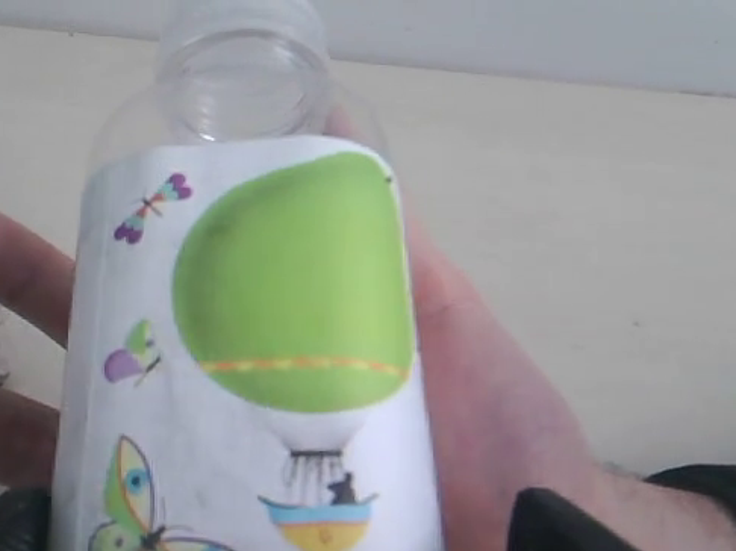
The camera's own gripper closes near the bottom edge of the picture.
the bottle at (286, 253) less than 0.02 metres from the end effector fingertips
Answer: no
